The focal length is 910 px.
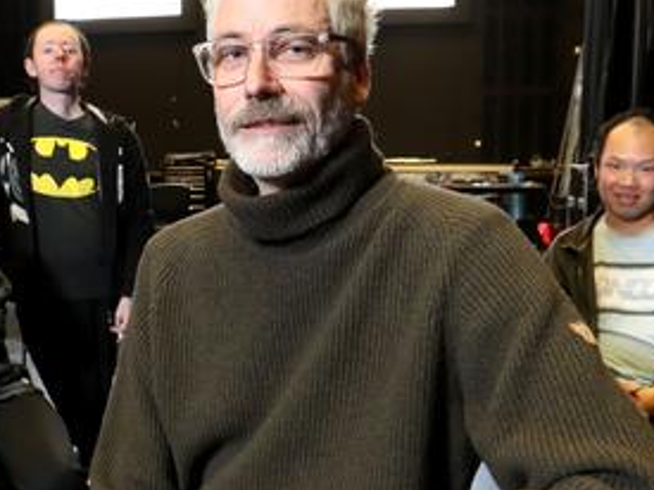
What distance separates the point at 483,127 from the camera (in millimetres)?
10651

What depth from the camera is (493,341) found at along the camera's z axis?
3.39 ft

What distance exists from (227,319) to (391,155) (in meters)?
9.64

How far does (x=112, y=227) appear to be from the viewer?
9.98 ft

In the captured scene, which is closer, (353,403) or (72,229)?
(353,403)

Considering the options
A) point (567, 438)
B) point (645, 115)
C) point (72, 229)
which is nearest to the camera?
point (567, 438)

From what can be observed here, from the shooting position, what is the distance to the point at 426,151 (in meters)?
10.7

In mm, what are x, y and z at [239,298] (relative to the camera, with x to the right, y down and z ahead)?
(-114, 68, 1154)

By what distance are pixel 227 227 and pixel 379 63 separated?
30.9 feet

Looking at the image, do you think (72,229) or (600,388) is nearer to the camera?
(600,388)

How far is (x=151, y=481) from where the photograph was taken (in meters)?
1.18

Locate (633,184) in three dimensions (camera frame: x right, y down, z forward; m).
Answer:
(0.74, -0.15, 2.43)

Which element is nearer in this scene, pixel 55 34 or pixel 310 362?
pixel 310 362

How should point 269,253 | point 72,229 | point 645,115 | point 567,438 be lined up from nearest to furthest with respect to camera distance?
point 567,438 < point 269,253 < point 645,115 < point 72,229

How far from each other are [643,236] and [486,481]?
1519mm

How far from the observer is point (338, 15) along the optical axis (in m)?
1.18

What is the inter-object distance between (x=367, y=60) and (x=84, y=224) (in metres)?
1.98

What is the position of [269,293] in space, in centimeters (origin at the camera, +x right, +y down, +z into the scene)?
(-7, 6, 114)

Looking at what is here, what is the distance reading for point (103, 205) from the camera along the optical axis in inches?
119

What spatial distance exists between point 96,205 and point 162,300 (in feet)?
6.22

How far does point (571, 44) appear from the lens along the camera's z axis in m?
10.5

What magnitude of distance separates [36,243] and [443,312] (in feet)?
7.28

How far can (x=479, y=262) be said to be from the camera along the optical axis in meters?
1.07
